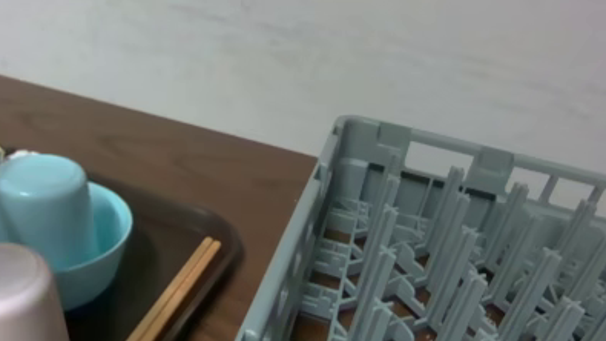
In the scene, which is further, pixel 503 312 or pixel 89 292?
pixel 503 312

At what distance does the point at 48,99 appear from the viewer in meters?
0.638

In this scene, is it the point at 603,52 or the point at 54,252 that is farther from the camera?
the point at 603,52

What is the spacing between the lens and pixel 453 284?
38.7 cm

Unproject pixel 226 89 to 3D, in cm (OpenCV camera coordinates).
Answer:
(-9.7, -10.0, 62.7)

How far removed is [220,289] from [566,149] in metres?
0.418

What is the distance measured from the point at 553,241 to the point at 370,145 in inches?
6.85

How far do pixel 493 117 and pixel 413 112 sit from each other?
0.085m

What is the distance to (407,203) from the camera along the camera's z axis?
481 mm

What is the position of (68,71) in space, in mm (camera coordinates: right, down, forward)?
(-320, -135, 663)

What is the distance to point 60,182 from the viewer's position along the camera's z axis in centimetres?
29.3

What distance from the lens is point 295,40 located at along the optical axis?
0.588 metres

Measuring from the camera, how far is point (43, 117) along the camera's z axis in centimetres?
58.6

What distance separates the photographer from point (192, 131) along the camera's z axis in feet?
2.075

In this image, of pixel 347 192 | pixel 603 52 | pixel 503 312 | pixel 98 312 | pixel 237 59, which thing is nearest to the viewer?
pixel 98 312

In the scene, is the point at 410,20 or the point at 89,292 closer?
the point at 89,292

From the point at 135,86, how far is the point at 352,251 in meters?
0.387

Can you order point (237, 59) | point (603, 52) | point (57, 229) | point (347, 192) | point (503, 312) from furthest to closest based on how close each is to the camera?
point (237, 59), point (603, 52), point (347, 192), point (503, 312), point (57, 229)

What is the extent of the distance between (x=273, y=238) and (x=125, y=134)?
25.4 centimetres

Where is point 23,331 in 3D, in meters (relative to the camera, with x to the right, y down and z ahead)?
(-0.125, 0.072, 0.208)

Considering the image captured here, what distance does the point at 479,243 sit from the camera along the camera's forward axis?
0.466 metres

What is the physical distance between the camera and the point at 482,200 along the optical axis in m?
0.455

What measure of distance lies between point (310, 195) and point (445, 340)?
4.89 inches
